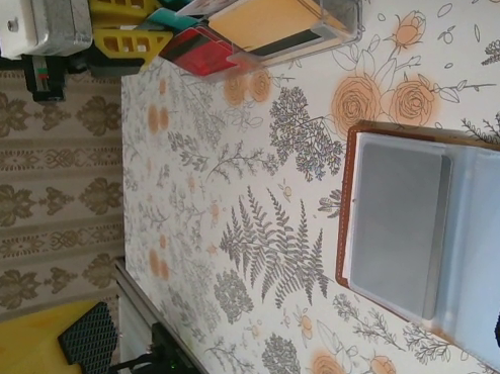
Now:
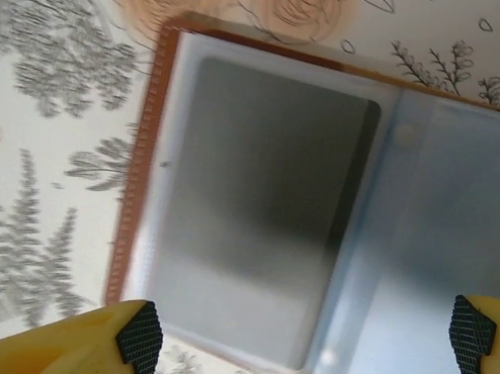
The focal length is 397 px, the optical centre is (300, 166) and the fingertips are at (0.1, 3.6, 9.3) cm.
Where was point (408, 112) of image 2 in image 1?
[468, 160]
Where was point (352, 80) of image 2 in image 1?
[433, 145]
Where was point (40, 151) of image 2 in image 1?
[307, 199]
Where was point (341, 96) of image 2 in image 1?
[429, 155]
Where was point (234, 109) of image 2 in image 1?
[380, 168]
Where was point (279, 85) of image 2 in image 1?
[399, 153]
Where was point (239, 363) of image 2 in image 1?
[399, 315]
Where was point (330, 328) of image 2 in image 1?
[447, 296]
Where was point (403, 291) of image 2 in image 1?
[481, 271]
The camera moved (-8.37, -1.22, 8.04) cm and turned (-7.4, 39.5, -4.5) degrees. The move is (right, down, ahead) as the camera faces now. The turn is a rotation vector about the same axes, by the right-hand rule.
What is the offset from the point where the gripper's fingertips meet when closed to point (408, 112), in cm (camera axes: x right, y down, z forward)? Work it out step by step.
Same point in image 1: (468, 160)
Lens distortion: small
With the camera's turn undone = (468, 160) rotated by (7.4, -39.5, 4.5) degrees = (184, 109)
Shift in x = 184 − 408 = -224 px
Pixels from centre = 184 − 300 = -116 px
Depth = (focal length × move right − pixels from centre × move ahead) ÷ shift = (397 × (-8.37) − (-116) × 8.04) ÷ (-224) = (-3322.89 − (-932.64)) ÷ (-224) = -2390.25 ÷ (-224) = 10.7 cm
Right of the camera = (x − centre x) × depth ÷ focal length = (408 − 300) × 10.7 ÷ 397 = 2.9 cm
Down from the camera = (y − centre y) × depth ÷ focal length = (112 − 166) × 10.7 ÷ 397 = -1.5 cm
Offset = (right, down, depth) − fingertips = (2.9, -1.5, 10.7) − (0.1, 3.6, 9.3) = (2.8, -5.1, 1.4) cm
Is that point where the fingertips would close? no
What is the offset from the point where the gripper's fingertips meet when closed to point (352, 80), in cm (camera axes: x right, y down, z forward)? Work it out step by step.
Same point in image 1: (433, 145)
Lens distortion: small
With the camera's turn undone = (433, 145) rotated by (7.4, -39.5, 4.5) degrees = (151, 90)
Shift in x = 151 − 352 = -201 px
Pixels from centre = 151 − 300 = -149 px
Depth = (focal length × move right − pixels from centre × move ahead) ÷ shift = (397 × (-8.37) − (-149) × 8.04) ÷ (-201) = (-3322.89 − (-1197.96)) ÷ (-201) = -2124.93 ÷ (-201) = 10.6 cm
Right of the camera = (x − centre x) × depth ÷ focal length = (352 − 300) × 10.6 ÷ 397 = 1.4 cm
Down from the camera = (y − centre y) × depth ÷ focal length = (80 − 166) × 10.6 ÷ 397 = -2.3 cm
Offset = (right, down, depth) − fingertips = (1.4, -2.3, 10.6) − (0.1, 3.6, 9.3) = (1.3, -5.9, 1.3) cm
Is that point where the fingertips would close? no
